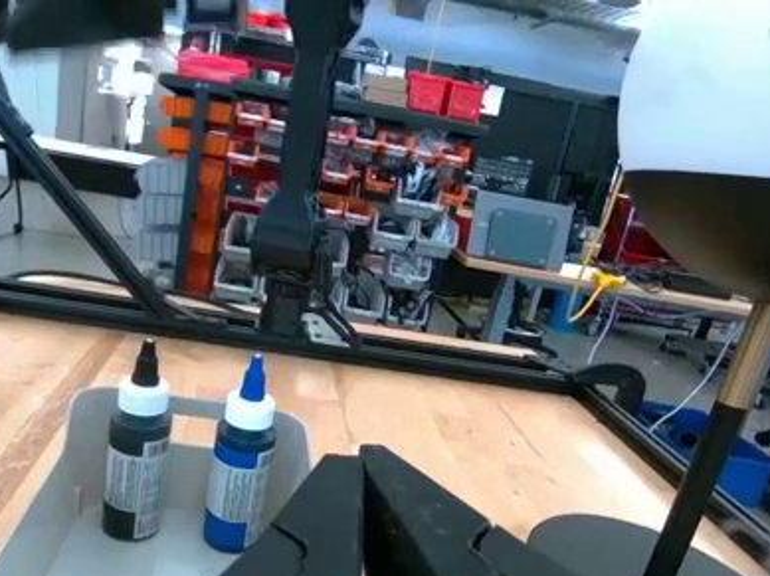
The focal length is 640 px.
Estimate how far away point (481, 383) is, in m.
0.760
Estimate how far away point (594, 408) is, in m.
0.727
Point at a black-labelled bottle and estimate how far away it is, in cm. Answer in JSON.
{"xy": [141, 418], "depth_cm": 35.0}
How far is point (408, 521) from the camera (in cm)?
7.7
